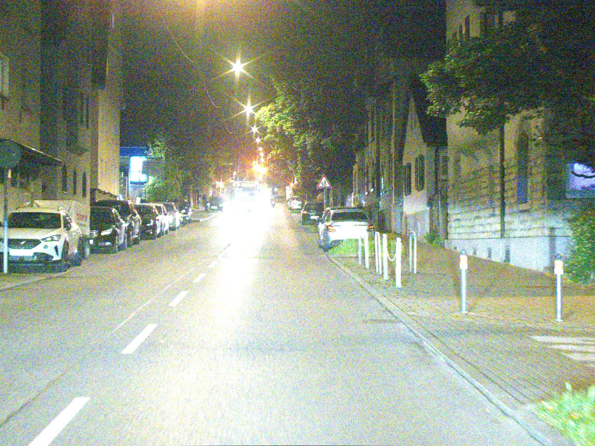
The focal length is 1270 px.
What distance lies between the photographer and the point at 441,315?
17.9 metres

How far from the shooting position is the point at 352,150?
6318 centimetres

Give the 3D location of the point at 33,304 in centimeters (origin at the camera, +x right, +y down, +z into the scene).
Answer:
(-407, 125, 1958)

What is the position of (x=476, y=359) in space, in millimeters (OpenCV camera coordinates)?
(1785, 1355, 12733)

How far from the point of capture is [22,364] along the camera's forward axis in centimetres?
1244

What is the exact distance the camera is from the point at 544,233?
2914 centimetres

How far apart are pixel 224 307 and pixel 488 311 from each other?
12.9 feet

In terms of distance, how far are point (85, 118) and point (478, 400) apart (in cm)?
4662

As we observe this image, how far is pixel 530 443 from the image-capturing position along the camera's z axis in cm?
843

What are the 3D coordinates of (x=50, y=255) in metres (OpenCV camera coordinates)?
(-5.73, 0.74, 29.50)

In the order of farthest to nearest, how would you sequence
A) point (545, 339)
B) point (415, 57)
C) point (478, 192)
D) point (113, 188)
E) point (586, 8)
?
point (113, 188)
point (415, 57)
point (478, 192)
point (586, 8)
point (545, 339)

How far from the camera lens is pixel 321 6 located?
211 ft

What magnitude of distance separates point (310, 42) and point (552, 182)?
3738 centimetres

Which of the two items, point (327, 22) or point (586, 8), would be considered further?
point (327, 22)

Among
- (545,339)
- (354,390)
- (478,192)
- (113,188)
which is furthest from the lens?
(113,188)

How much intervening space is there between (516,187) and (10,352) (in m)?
21.3

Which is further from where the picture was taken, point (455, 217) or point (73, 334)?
point (455, 217)

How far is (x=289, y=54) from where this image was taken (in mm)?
64028

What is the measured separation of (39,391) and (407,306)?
378 inches

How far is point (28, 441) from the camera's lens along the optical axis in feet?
27.3

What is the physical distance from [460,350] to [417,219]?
140 feet

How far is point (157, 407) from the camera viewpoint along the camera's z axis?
9.78m

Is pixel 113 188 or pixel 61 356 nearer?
pixel 61 356
